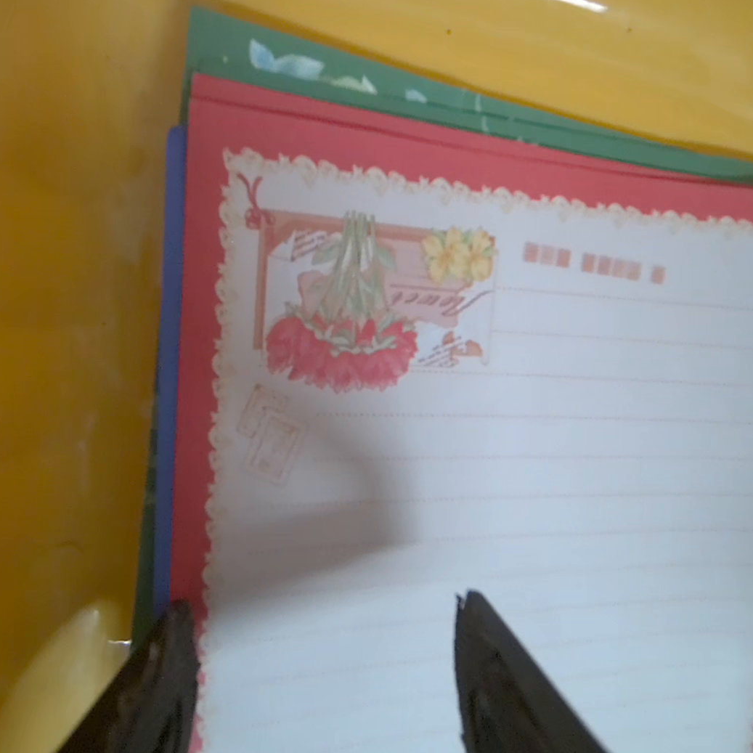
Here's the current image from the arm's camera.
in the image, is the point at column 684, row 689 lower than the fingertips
Yes.
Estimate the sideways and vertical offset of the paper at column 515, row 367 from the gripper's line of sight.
4.2 cm right; 3.4 cm up.
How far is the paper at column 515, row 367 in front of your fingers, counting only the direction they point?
3.1 cm.
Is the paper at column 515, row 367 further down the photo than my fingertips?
No.
